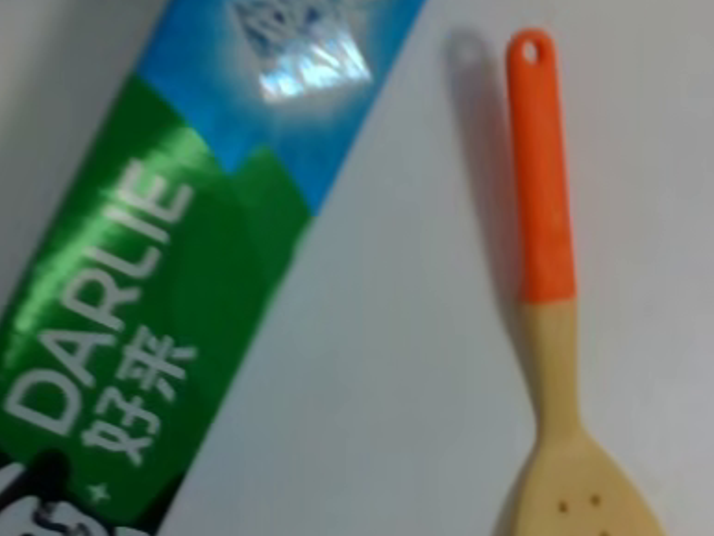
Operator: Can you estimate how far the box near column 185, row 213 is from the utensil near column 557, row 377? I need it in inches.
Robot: 4.6 inches.
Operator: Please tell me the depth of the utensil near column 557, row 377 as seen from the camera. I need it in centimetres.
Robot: 31.0 centimetres.
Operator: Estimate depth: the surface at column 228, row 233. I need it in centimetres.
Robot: 25.6 centimetres.
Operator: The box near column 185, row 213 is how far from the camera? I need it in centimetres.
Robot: 25.4 centimetres.
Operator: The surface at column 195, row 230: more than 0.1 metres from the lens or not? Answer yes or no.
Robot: Yes.
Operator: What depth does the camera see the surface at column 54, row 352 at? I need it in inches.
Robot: 9.8 inches.
